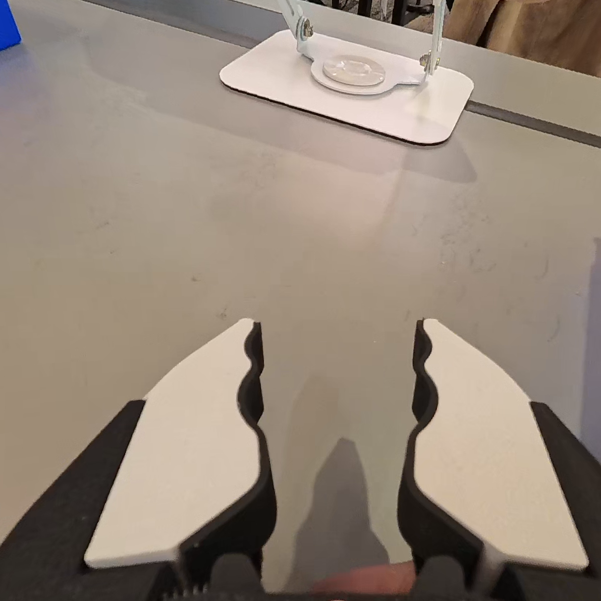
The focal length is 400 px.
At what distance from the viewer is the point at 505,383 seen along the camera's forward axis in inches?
3.53

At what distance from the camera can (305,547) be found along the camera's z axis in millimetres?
146

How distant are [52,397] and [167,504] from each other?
15.5cm

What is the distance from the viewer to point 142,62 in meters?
0.438

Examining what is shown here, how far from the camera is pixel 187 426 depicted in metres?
0.083

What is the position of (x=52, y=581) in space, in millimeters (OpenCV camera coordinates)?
(-35, 41, 56)

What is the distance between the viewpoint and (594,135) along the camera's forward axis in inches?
15.13

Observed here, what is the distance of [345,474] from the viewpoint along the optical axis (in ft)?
0.544

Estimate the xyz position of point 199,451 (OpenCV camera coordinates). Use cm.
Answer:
(-1.9, 3.0, 7.7)

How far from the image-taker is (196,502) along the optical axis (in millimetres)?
66

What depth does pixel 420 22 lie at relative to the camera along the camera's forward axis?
2.894m

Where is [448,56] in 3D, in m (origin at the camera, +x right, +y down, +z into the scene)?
(0.176, -0.275, 0.490)

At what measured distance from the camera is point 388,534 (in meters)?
0.149
